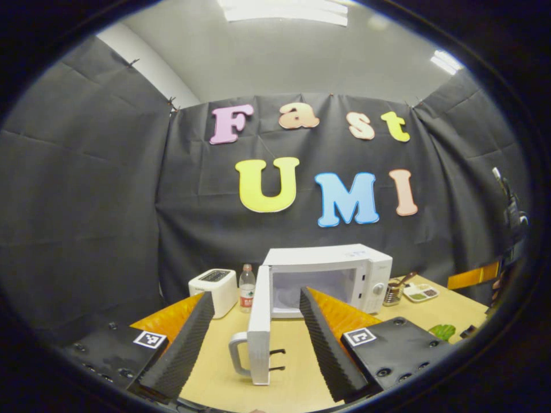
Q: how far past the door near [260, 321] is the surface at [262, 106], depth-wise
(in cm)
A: 87.2 cm
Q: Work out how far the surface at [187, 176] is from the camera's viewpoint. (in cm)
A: 98.2 cm
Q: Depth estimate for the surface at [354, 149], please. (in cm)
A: 101.0 cm
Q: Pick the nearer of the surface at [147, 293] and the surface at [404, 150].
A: the surface at [147, 293]
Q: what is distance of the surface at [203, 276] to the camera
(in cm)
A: 63.8 cm
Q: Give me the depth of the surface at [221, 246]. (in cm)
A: 92.0 cm
